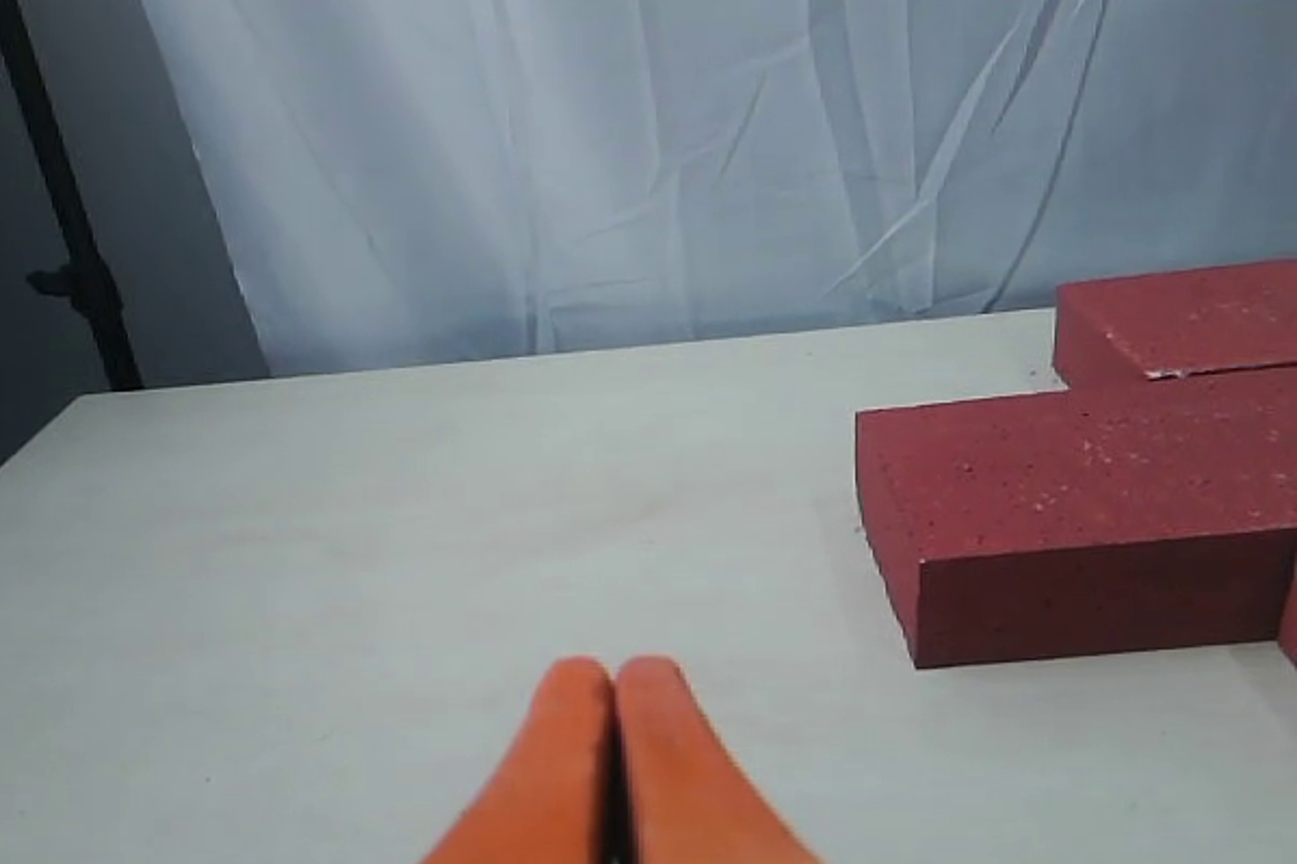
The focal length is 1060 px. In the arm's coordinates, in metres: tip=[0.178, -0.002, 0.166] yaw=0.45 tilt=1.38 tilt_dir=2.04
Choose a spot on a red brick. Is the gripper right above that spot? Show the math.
Red brick: at (1090, 520)
Where the gripper would land: below the picture
Gap right in the picture ~ 0.165 m
Gap up in the picture ~ 0.236 m
Picture right, in the arm's axes = (cos(yaw), sin(yaw)) = (cos(0.45), sin(0.45)) = (0.900, 0.435)
Picture up, in the arm's axes = (-sin(yaw), cos(yaw)) = (-0.435, 0.900)
Move = gap right * picture right + gap up * picture up = 0.165 * (0.900, 0.435) + 0.236 * (-0.435, 0.900) = (0.046, 0.284) m
New position = tip + move = (0.178, -0.002) + (0.046, 0.284) = (0.224, 0.282) m
Length of the move = sqrt(0.046**2 + 0.284**2) = 0.288 m
Lined up (within 0.02 m)? 0.288 >= 0.02, so no
